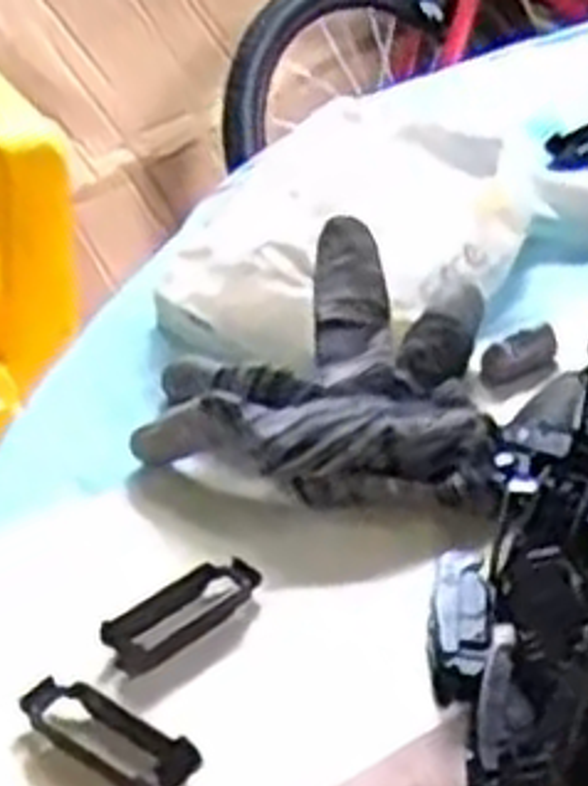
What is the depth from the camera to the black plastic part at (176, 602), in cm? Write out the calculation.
Edge pixels: (113, 662), (261, 574)
Physical size across the line of sight: about 5.0 cm
Size in pixels = sqrt((261 - 113)^2 + (662 - 574)^2) = 172 px
Focal length: about 1520 px
Distance = focal length * physical size / size in pixels = 1520 * 5.0 / 172 = 44.2 cm
